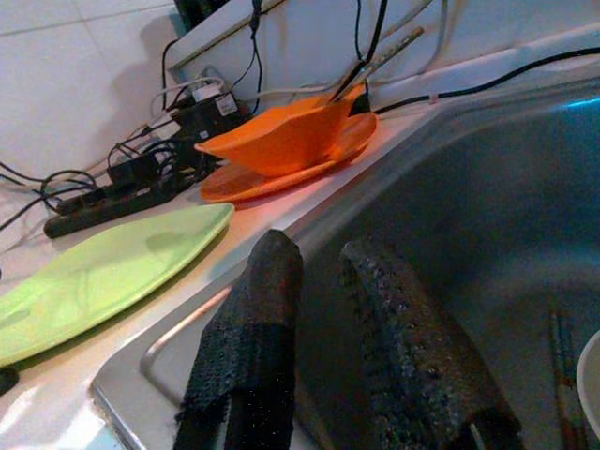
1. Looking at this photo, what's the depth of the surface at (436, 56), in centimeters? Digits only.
44.9
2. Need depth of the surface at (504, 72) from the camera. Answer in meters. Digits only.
0.407
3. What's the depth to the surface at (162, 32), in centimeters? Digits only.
82.8
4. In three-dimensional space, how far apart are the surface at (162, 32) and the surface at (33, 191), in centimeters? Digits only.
43.1
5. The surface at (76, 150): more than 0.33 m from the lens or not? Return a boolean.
true
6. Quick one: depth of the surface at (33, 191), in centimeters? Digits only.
70.6
